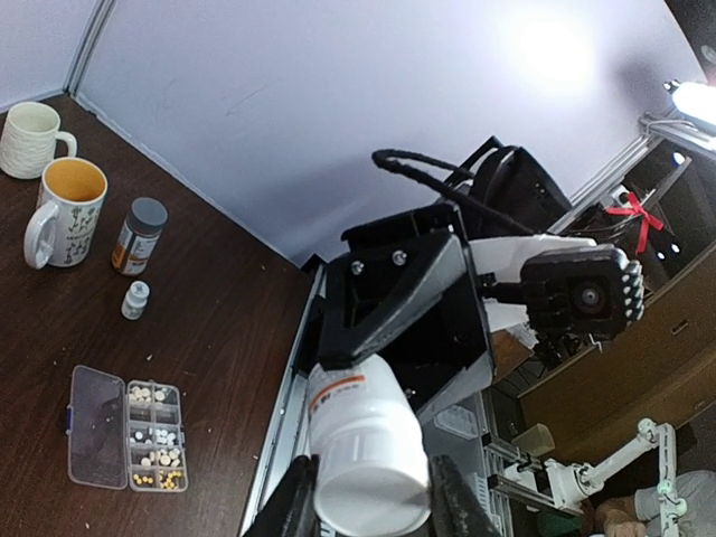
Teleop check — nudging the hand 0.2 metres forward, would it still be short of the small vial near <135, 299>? Yes
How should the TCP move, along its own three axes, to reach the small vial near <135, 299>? 0.291 metres left, 0.102 metres down and 0.293 metres forward
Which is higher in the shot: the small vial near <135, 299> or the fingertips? The small vial near <135, 299>
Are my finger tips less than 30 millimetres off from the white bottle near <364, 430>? Yes
